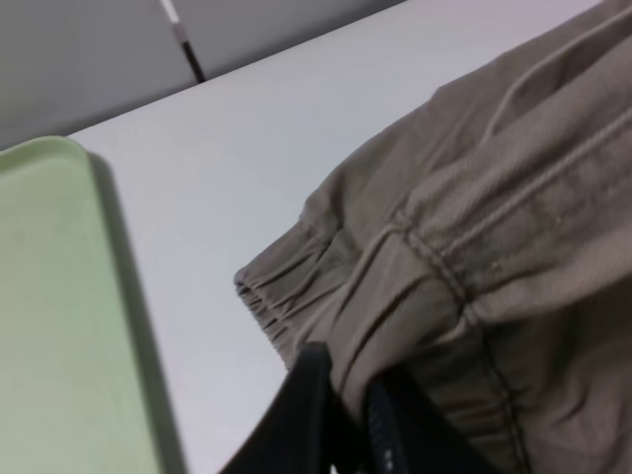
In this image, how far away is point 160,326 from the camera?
287 mm

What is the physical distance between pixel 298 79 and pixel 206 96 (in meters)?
0.058

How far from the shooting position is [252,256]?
30.0 cm

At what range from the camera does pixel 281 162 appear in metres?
0.331

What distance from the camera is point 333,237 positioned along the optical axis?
0.925ft

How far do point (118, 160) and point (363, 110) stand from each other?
146mm

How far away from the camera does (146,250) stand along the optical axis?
1.029 feet

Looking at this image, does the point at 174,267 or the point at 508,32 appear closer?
the point at 174,267

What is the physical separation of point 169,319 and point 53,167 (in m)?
0.136

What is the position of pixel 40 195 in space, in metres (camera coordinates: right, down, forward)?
(-0.156, -0.022, 0.344)

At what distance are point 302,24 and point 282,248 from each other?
174 millimetres

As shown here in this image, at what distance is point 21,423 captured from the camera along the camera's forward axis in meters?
0.263

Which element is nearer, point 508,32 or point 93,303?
point 93,303

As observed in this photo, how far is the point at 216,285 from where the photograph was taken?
29.4cm

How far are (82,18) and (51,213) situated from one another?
0.365 feet

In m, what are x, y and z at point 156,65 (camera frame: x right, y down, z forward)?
(-0.098, -0.104, 0.374)

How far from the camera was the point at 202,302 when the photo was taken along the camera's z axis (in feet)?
0.953

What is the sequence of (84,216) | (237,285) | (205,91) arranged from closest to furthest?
(237,285) < (84,216) < (205,91)

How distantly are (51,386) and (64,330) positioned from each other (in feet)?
0.090

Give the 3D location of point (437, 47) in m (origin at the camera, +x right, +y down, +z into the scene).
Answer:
(0.073, -0.111, 0.360)

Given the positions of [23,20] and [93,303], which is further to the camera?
[23,20]

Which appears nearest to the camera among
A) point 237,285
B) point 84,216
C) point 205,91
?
point 237,285

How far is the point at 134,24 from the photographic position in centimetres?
35.4
